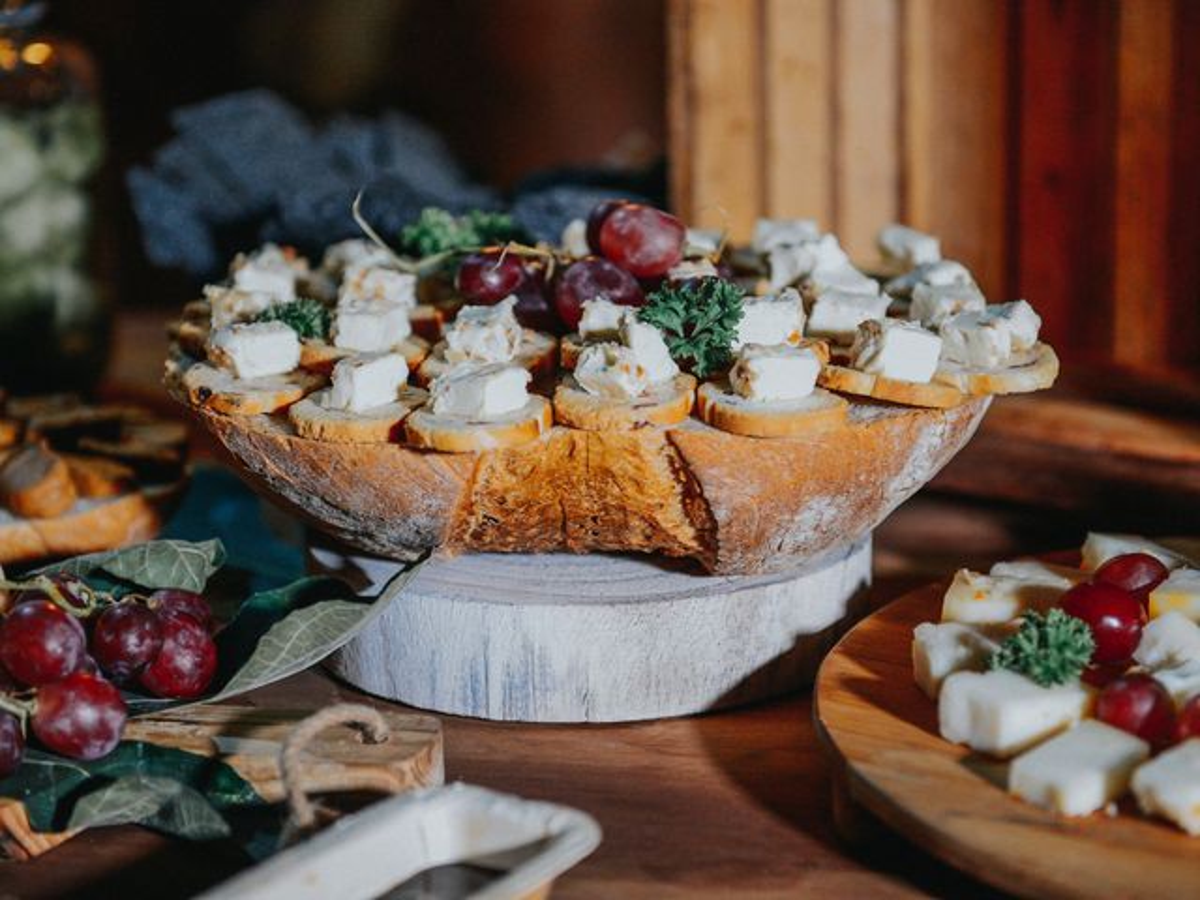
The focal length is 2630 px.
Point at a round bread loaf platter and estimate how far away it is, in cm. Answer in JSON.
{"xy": [587, 482], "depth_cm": 90.6}
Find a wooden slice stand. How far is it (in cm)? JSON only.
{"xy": [593, 634], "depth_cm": 93.1}
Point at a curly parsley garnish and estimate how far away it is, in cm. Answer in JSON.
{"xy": [456, 231], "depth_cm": 105.2}
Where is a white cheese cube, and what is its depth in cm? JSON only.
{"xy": [1005, 711], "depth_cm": 82.9}
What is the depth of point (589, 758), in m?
0.927
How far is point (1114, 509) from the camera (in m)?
1.151
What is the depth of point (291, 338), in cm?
95.2
